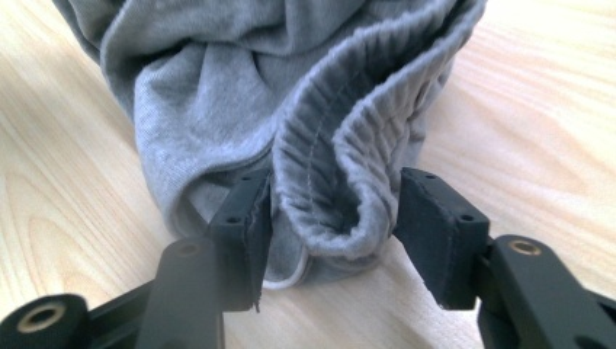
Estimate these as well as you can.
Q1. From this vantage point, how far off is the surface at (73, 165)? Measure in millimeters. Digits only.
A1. 173

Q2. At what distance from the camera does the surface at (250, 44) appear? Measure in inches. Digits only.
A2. 5.8

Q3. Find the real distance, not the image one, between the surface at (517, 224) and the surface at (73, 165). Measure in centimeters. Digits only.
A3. 21.9

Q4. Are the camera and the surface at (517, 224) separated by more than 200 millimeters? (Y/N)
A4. N.

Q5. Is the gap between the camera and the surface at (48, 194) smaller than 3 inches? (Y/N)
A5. N.

